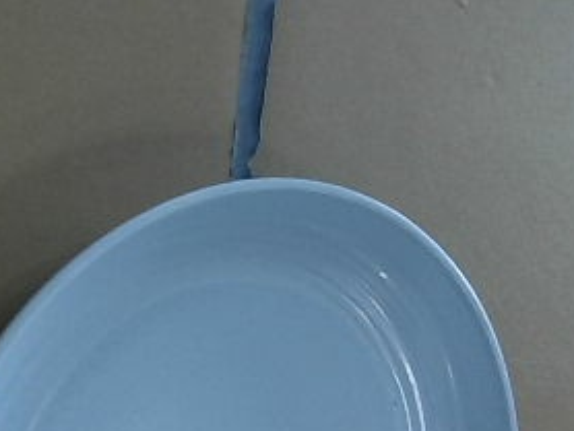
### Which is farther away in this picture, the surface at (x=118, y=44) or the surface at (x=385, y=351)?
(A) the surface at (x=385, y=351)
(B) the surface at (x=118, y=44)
A

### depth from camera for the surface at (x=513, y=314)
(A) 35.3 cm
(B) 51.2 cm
A

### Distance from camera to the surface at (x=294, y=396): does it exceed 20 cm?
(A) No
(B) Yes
B

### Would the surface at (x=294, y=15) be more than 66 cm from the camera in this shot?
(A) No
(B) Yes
A

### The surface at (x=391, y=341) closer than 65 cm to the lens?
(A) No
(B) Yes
B

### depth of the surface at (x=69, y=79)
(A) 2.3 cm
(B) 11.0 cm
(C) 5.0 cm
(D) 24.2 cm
D

